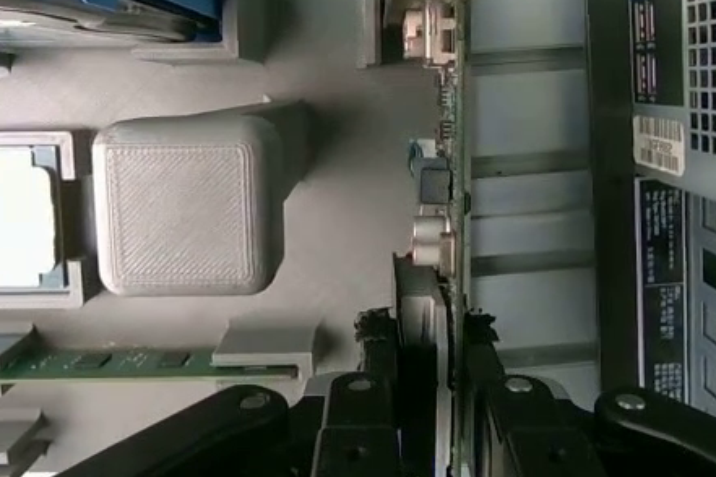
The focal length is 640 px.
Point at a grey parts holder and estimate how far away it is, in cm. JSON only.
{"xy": [192, 189], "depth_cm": 10.1}
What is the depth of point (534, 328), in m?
0.26
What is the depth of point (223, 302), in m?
0.25
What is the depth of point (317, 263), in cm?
24.6
